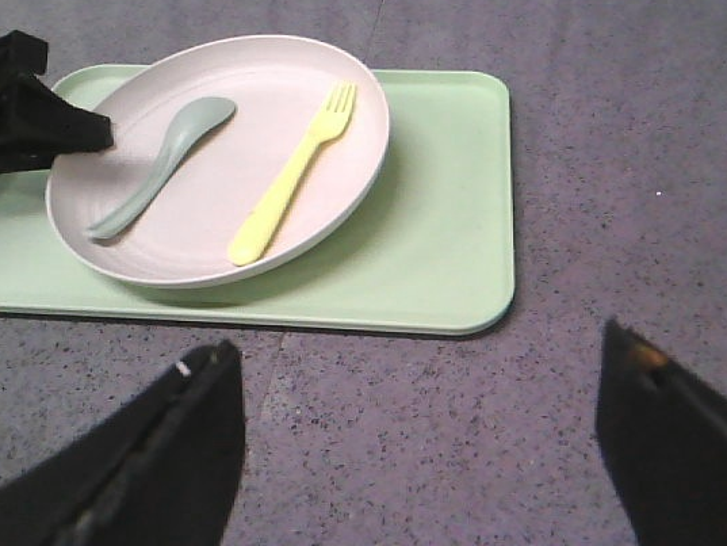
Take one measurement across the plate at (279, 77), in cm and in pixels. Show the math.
True size: about 22.6 cm
Edge pixels: (50, 219), (387, 106)
Size in pixels = sqrt((387 - 50)^2 + (219 - 106)^2) = 355 px
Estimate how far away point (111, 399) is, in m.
0.350
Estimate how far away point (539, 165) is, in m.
0.478
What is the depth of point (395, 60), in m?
0.600
